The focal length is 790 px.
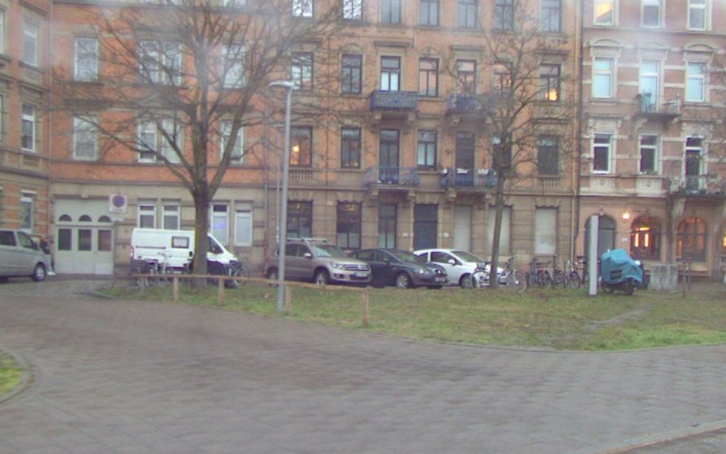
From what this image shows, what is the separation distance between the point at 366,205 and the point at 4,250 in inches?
711

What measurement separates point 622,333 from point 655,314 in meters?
4.54

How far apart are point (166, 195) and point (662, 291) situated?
2189 centimetres

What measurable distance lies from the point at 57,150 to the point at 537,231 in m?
24.1

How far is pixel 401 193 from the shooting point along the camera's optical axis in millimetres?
39613

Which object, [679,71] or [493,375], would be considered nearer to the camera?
[493,375]

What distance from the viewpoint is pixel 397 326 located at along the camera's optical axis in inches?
548

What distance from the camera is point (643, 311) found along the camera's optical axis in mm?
19598

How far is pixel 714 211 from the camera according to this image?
4369 centimetres

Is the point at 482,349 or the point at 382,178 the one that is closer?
the point at 482,349

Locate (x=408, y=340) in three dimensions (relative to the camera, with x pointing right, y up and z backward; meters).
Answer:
(0.66, -1.66, -12.06)

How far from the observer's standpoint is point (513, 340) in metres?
12.7

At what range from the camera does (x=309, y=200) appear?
3882 cm

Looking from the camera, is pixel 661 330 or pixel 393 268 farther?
pixel 393 268

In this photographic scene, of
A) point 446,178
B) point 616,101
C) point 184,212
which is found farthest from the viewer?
point 616,101

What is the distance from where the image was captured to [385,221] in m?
44.0

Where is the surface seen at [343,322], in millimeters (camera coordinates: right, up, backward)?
(-358, -1663, -14134)

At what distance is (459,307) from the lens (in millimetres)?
18752

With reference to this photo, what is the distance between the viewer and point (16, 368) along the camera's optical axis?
8430mm

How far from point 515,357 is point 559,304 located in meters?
10.7

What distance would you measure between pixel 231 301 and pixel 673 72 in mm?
32815

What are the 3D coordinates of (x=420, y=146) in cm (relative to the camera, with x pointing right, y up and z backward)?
(279, 387, -4023)

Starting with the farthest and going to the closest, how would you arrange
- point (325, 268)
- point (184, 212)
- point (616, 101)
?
1. point (616, 101)
2. point (184, 212)
3. point (325, 268)
